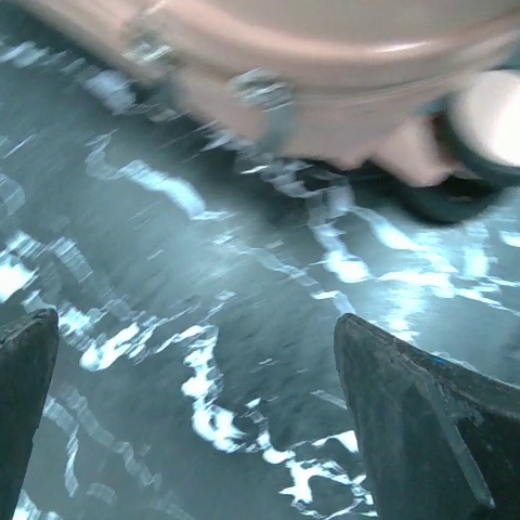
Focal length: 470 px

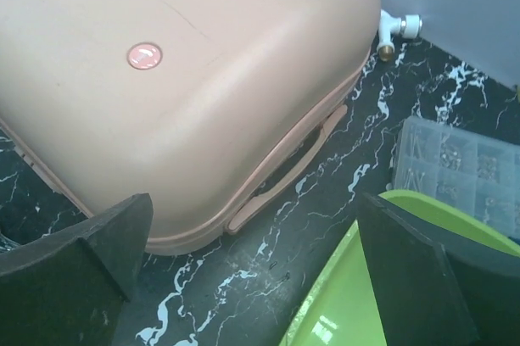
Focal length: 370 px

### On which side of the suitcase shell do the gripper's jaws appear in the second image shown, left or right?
Right.

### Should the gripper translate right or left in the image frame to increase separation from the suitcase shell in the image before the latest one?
Left.

